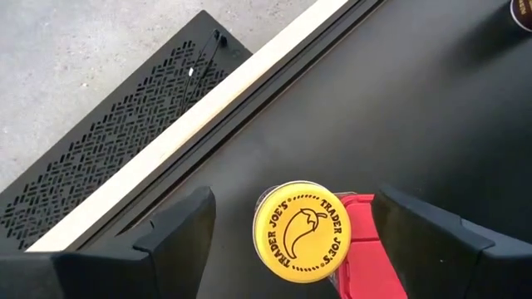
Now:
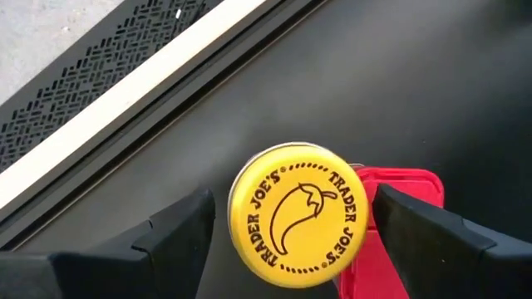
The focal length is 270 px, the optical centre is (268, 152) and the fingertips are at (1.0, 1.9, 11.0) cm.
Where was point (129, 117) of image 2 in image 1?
[168, 166]
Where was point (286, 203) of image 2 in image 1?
[293, 223]
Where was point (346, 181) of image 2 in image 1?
[332, 205]
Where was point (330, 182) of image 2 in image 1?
[321, 206]
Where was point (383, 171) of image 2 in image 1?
[362, 196]
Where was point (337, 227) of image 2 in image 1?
[329, 238]
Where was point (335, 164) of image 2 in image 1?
[324, 194]
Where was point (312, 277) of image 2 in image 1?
[314, 274]
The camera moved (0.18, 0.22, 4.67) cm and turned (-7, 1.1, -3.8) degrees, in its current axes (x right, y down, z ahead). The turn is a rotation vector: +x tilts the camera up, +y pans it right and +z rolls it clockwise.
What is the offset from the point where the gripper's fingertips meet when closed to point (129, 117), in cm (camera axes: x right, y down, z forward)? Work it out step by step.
Match in image 1: (168, 166)
Lens distortion: small
Without the rotation = (168, 166) rotated by (7, -1.1, 3.8) degrees = (162, 126)
Disparity in x = 162 - 129 = 33 px
Pixels from centre = 162 - 268 = -106 px
Depth = (focal length · move right - pixels from centre · move ahead) / disparity = (270 · 0.18 - (-106) · 4.67) / 33 = (48.6 - (-495.02)) / 33 = 543.62 / 33 = 16.5 cm
Right of the camera = (x - centre x) · depth / focal length = (129 - 268) · 16.5 / 270 = -8.5 cm
Down from the camera = (y - centre y) · depth / focal length = (117 - 152) · 16.5 / 270 = -2.1 cm
Offset = (right, down, depth) - fingertips = (-8.5, -2.1, 16.5) - (1.0, 1.9, 11.0) = (-9.5, -4.0, 5.5) cm
Is that point where the fingertips would close? no
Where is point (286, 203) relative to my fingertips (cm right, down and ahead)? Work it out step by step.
Match in image 1: (293, 223)
Lens distortion: small
Without the rotation = (293, 223) rotated by (7, -1.1, 3.8) degrees = (284, 190)
Disparity in y = 190 - 203 = -13 px
Pixels from centre = 190 - 152 = 38 px
Depth = (focal length · move down - pixels from centre · move ahead) / disparity = (270 · 0.22 - 38 · 4.67) / (-13) = (59.4 - 177.46) / (-13) = -118.06 / (-13) = 9.1 cm
Right of the camera = (x - centre x) · depth / focal length = (286 - 268) · 9.1 / 270 = 0.6 cm
Down from the camera = (y - centre y) · depth / focal length = (203 - 152) · 9.1 / 270 = 1.7 cm
Offset = (right, down, depth) - fingertips = (0.6, 1.7, 9.1) - (1.0, 1.9, 11.0) = (-0.4, -0.2, -1.9) cm
Is that point where the fingertips would close? yes
